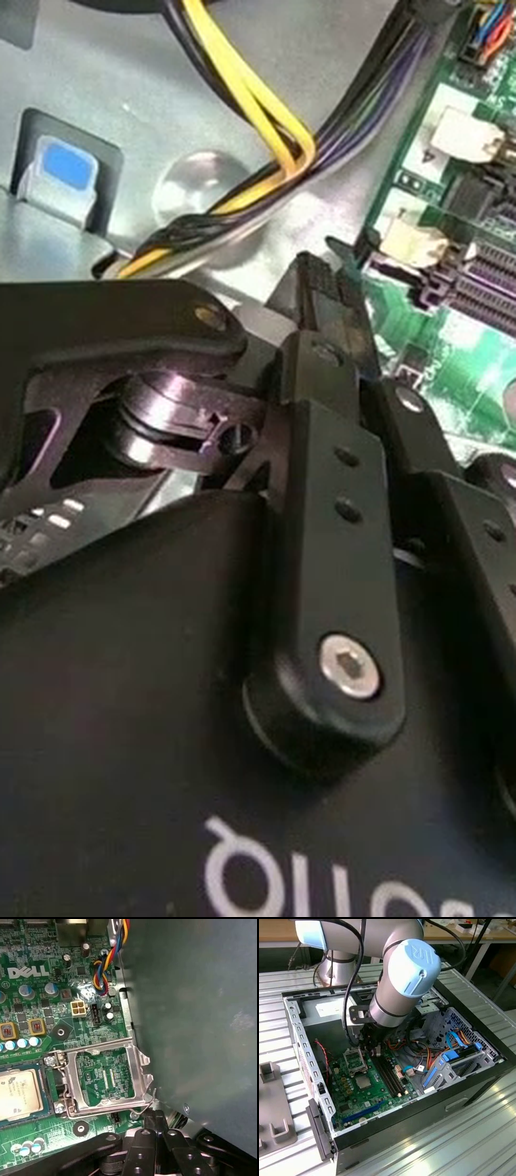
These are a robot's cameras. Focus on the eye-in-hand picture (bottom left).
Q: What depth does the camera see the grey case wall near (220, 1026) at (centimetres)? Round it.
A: Roughly 7 centimetres from the viewpoint.
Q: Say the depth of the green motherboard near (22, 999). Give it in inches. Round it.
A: Its depth is about 6 inches.
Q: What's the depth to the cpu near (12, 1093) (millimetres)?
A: Estimated at 148 millimetres.
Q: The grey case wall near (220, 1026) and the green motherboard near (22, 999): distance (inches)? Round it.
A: Somewhere around 5 inches.
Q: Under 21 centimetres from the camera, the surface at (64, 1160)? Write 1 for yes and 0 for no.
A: 1
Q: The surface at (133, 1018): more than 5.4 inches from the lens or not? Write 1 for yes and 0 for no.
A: 1
